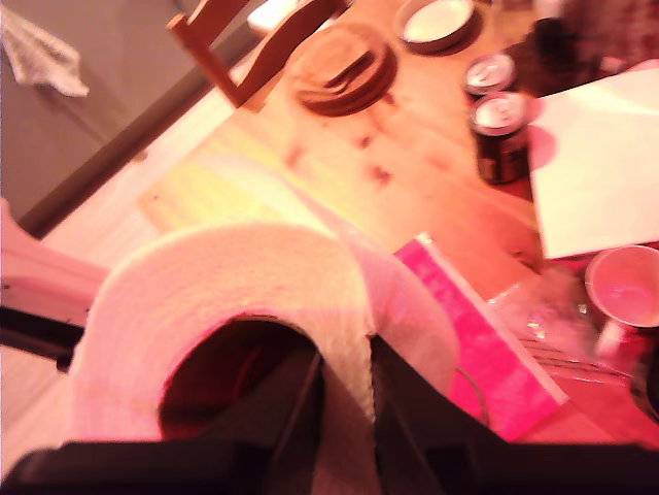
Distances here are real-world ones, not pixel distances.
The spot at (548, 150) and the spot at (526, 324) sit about 0.21m from each other.
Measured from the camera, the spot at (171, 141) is 2.24m away.
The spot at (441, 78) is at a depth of 0.75m.
